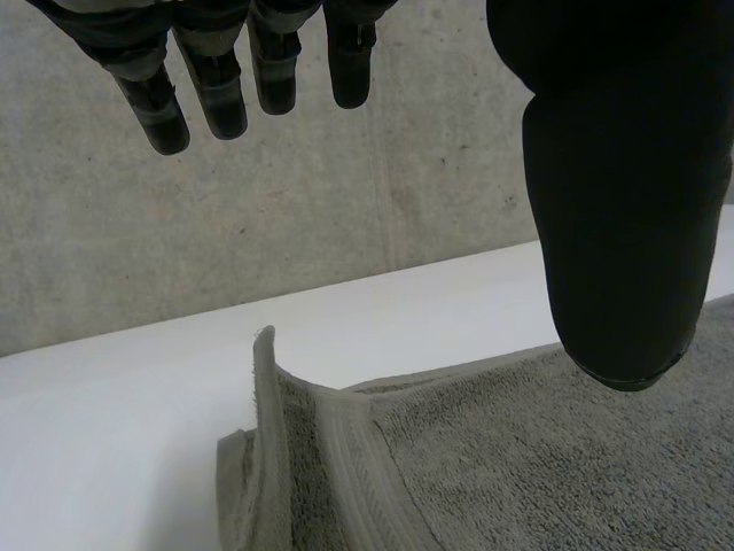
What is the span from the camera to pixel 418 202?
67.6 centimetres

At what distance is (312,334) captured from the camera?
1.680 ft

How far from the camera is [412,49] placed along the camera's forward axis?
0.623 metres

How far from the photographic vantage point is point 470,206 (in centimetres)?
70.2

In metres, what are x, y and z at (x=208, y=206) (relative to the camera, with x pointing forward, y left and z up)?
(0.591, 0.210, 0.096)

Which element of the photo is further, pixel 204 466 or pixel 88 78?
pixel 88 78

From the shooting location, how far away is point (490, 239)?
0.725 m

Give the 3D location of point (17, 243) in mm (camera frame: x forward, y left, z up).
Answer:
(539, 423, 43)

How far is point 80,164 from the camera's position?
0.539 meters

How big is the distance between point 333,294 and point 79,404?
1.037 feet

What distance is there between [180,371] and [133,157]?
279mm

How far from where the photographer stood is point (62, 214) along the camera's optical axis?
0.545m

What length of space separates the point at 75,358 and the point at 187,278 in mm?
160

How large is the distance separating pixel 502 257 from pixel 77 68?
60.8cm

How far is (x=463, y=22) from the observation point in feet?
2.084

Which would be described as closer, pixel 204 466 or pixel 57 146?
pixel 204 466

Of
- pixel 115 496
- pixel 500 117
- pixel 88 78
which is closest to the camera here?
pixel 115 496

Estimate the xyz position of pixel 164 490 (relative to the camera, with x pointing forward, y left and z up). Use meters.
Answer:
(0.316, 0.144, -0.149)

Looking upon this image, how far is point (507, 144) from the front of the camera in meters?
0.698

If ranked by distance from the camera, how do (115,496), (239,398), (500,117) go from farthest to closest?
1. (500,117)
2. (239,398)
3. (115,496)

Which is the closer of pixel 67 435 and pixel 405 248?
pixel 67 435

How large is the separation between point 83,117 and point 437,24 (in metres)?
0.475

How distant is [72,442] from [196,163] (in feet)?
1.156
